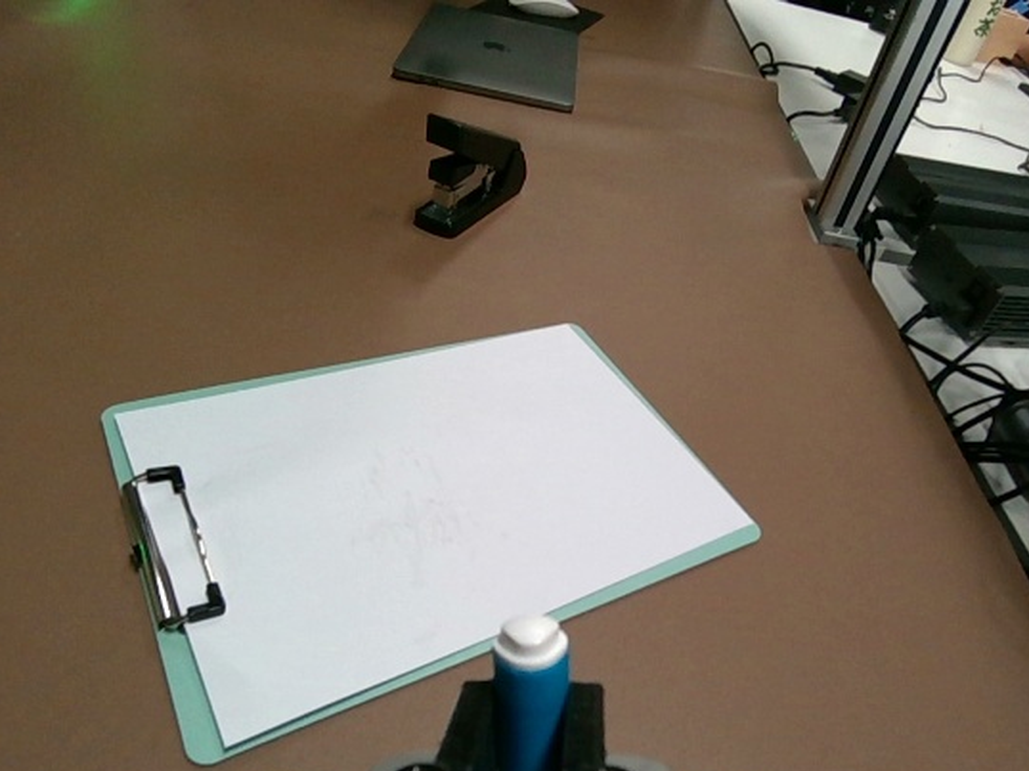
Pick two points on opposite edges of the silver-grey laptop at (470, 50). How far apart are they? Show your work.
Actual span ≈ 21.3 cm
Edge pixels: (410, 39), (577, 72)
Span in the image = √((577 − 410)² + (72 − 39)²) = 170 px
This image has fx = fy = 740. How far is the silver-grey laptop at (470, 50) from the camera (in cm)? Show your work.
Depth = focal length × actual span / span in the image = 740 × 21.3 / 170 = 92.7 cm
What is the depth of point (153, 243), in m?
0.521
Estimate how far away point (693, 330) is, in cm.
58.5
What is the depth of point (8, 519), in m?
0.344
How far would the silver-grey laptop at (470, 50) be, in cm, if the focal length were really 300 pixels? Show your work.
Depth = focal length × actual span / span in the image = 300 × 21.3 / 170 = 37.6 cm
